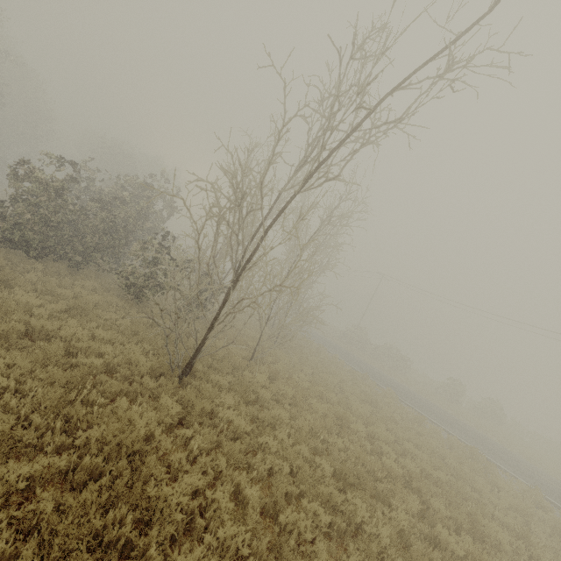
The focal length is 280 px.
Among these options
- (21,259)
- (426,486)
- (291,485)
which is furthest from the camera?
(21,259)

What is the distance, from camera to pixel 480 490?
10695 millimetres

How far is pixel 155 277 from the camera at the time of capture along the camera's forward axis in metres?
13.5

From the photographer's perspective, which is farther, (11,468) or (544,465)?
(544,465)

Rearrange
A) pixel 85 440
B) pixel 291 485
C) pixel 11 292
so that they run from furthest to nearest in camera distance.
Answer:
pixel 11 292 > pixel 291 485 > pixel 85 440

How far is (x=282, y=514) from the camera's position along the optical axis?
4.98m

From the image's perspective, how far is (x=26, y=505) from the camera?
375 centimetres

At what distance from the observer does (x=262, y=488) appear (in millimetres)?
6012

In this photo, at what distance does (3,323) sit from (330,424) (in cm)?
1001

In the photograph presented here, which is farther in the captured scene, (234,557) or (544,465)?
(544,465)

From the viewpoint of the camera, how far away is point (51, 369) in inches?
238

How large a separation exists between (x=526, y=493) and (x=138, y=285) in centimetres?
1914

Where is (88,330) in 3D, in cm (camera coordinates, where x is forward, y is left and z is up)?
(877, 599, -158)

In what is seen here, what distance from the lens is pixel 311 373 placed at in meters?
16.5

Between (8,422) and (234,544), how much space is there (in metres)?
3.95

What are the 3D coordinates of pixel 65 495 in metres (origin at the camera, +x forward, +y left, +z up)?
(3.94, 3.02, -3.02)

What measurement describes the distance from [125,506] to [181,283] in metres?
6.02

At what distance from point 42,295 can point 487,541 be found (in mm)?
15401

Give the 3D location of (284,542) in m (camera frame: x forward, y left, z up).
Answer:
(4.80, -0.07, -4.48)

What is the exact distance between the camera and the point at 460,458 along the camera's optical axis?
12.3 m

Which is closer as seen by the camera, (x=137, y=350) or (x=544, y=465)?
(x=137, y=350)

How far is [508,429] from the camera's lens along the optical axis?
31016 mm
